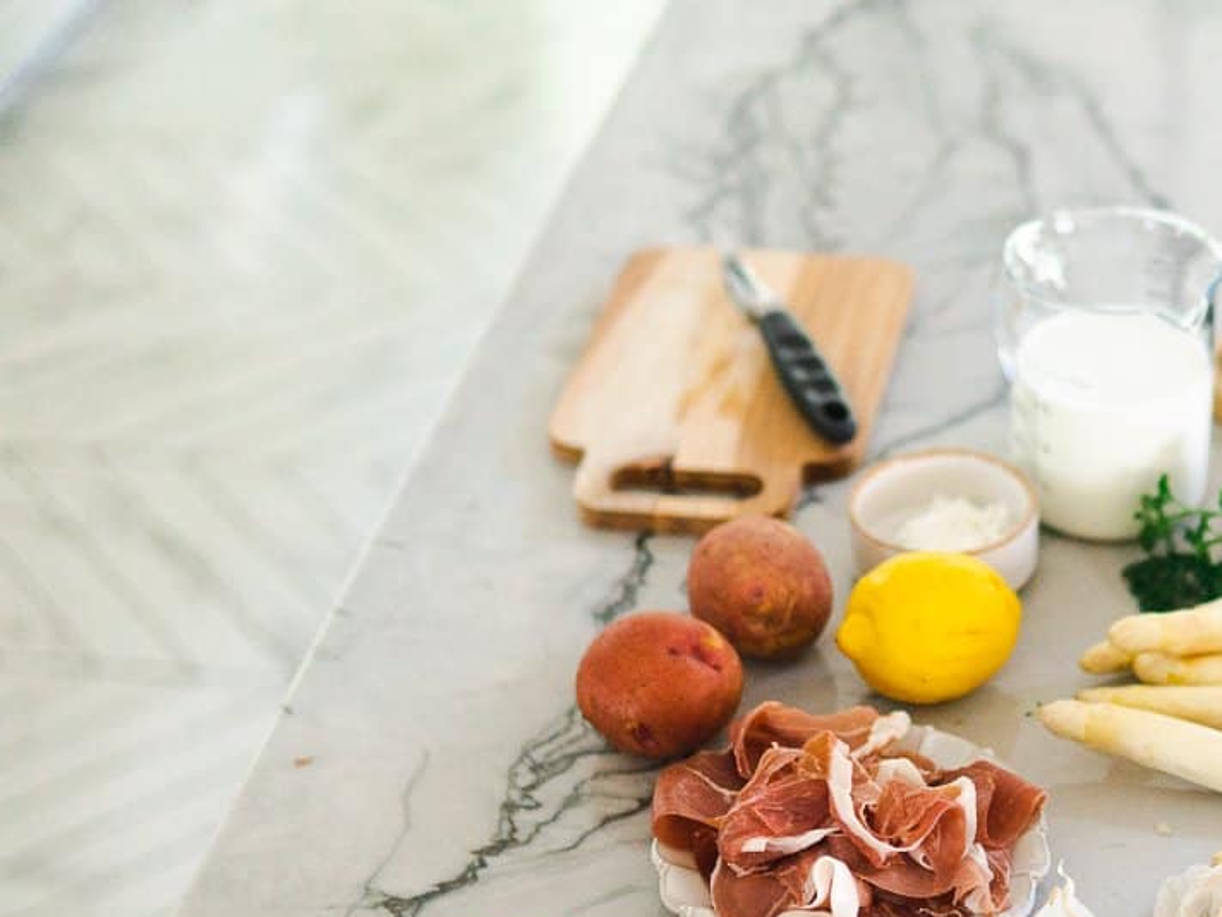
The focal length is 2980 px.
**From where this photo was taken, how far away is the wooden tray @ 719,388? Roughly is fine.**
1.4 metres or so.

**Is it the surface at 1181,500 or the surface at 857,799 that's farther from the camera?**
The farther one is the surface at 1181,500.

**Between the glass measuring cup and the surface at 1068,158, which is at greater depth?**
the surface at 1068,158

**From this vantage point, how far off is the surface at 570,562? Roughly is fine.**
Approximately 1.3 metres.

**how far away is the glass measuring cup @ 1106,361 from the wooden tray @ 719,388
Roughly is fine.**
It's about 0.2 metres.

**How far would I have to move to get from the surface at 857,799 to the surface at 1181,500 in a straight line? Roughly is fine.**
It's about 0.3 metres.

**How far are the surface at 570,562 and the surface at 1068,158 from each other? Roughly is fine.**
Close to 0.5 metres.

